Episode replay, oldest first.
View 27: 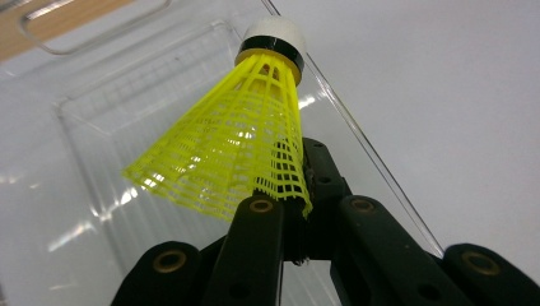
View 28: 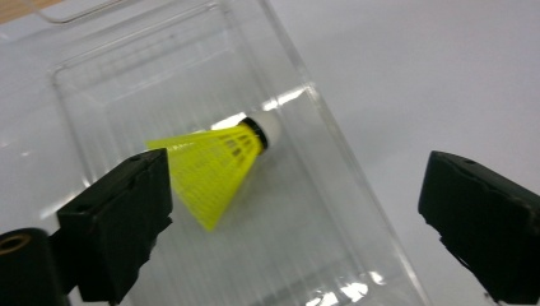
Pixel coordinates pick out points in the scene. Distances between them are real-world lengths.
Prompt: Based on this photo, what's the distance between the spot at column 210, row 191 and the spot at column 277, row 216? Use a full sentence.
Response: The distance from the spot at column 210, row 191 to the spot at column 277, row 216 is 53 millimeters.

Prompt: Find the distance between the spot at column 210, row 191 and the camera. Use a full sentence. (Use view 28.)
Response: The z-distance from the camera to the spot at column 210, row 191 is 169 millimeters.

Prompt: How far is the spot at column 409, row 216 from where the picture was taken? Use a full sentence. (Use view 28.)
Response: As far as I can tell, the spot at column 409, row 216 is 195 millimeters from the camera.

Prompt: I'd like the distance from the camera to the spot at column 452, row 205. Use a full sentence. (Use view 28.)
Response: The camera's distance to the spot at column 452, row 205 comes out to 78 millimeters.

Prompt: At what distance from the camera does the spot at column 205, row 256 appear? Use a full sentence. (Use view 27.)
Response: The spot at column 205, row 256 appears at a camera distance of 65 millimeters.

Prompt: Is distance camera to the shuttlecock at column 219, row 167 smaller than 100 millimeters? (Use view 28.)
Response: No.

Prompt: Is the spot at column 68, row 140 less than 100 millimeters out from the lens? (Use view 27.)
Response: No.

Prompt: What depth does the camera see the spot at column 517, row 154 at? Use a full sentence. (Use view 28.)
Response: The depth of the spot at column 517, row 154 is 203 millimeters.

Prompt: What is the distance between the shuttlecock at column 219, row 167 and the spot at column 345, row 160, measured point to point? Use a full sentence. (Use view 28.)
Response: The real-world distance between the shuttlecock at column 219, row 167 and the spot at column 345, row 160 is approximately 92 millimeters.

